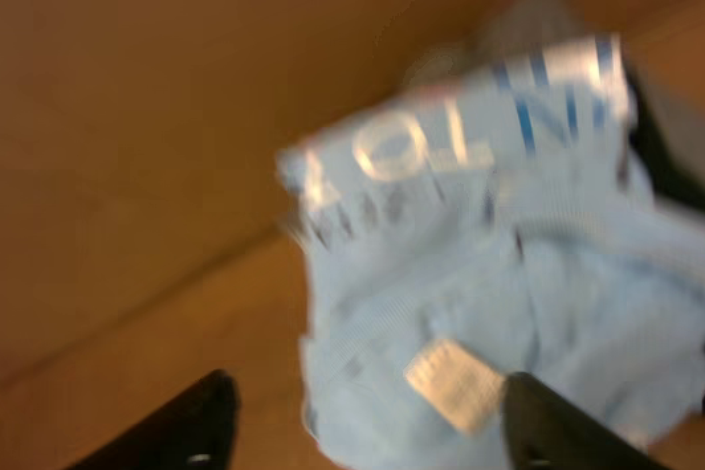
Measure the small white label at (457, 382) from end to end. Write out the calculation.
True span ~ 4.1 cm
Opposite edges: (422, 351), (491, 413)
Span in pixels = sqrt((491 - 422)**2 + (413 - 351)**2) = 93 px
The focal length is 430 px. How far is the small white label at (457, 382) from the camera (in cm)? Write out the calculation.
Distance = focal length * true span / span in pixels = 430 * 4.1 / 93 = 19.0 cm
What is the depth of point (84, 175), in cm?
32.9
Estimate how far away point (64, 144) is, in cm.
30.0
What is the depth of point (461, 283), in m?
0.220
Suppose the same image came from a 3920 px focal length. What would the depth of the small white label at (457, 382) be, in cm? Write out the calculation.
Distance = focal length * true span / span in pixels = 3920 * 4.1 / 93 = 172.8 cm
